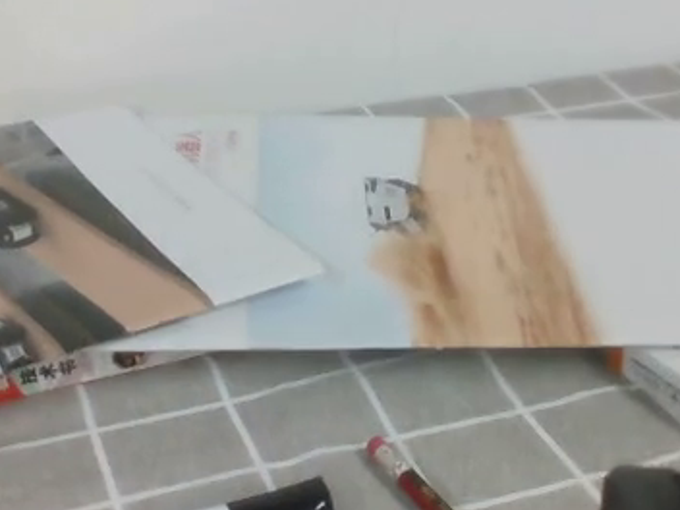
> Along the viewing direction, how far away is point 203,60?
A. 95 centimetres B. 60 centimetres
B
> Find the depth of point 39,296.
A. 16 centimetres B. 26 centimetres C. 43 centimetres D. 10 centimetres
C
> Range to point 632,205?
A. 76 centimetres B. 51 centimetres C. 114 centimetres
B
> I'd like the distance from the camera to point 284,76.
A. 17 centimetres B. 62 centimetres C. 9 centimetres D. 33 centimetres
B
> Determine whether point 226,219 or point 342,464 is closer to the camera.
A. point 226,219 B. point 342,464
B
